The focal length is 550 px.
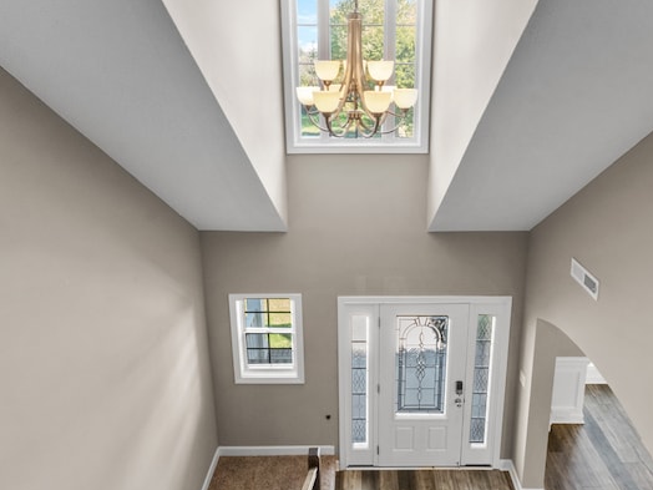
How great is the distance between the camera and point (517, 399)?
5.54 m

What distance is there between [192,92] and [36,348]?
1491 millimetres

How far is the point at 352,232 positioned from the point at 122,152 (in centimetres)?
235

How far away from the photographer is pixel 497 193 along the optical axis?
13.1 feet

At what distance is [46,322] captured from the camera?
2863mm

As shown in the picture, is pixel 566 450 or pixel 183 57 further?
pixel 566 450

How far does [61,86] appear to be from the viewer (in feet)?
8.36

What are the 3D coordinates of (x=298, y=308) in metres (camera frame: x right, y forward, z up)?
(-0.27, 5.38, -0.62)

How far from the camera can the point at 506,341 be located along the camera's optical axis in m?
5.39

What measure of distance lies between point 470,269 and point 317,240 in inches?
58.8

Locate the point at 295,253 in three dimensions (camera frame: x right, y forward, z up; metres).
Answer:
(-0.29, 5.19, -0.08)

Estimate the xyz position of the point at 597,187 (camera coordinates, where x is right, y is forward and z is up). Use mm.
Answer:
(1840, 3651, 389)

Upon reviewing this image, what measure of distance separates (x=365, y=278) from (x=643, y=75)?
3.20 meters

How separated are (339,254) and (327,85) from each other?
227 cm

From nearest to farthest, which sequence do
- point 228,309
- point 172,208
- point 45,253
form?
1. point 45,253
2. point 172,208
3. point 228,309

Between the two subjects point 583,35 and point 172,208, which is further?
point 172,208

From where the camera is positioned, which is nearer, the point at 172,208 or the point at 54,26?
the point at 54,26

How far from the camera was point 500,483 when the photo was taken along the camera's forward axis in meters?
5.62

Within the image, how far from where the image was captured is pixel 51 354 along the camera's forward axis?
291cm

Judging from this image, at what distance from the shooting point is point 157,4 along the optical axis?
1.94 metres

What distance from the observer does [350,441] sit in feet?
19.2

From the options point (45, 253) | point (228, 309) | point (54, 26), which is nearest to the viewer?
point (54, 26)

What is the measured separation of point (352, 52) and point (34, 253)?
1928mm
